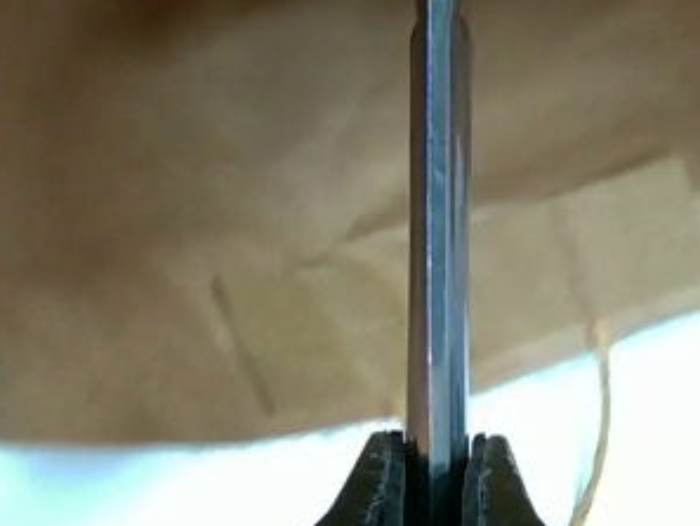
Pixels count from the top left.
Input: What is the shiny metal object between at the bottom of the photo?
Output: It is between the two dark jaws of the gripper.
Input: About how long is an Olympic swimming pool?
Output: 50 metres
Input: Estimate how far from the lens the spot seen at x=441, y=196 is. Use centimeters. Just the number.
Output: 12.6
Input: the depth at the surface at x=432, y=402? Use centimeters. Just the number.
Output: 12.6
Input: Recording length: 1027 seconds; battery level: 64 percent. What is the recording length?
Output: The recording length is 1027 seconds.
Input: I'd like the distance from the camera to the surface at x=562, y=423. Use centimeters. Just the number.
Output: 30.7
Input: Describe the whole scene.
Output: A slim, shiny metal object stands upright between two dark gripper jaws. Behind it is a creased brown paper surface with a thin cord hanging from its edge, and the area below is very bright.
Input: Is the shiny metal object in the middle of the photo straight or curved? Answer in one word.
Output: Straight
